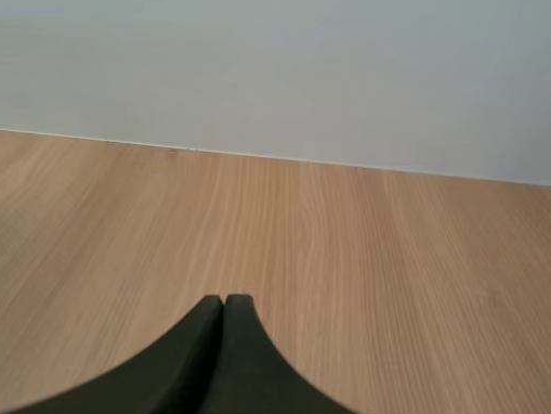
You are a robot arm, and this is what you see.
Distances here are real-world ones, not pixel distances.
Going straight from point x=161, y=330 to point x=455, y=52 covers 324 millimetres.
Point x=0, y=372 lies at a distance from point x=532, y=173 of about 478 millimetres.
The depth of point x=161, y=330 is 259 millimetres.
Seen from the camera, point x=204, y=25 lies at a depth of 358 millimetres.
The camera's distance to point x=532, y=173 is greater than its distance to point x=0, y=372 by 203 millimetres.
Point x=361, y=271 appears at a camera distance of 314 millimetres.
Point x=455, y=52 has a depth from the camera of 359 millimetres.
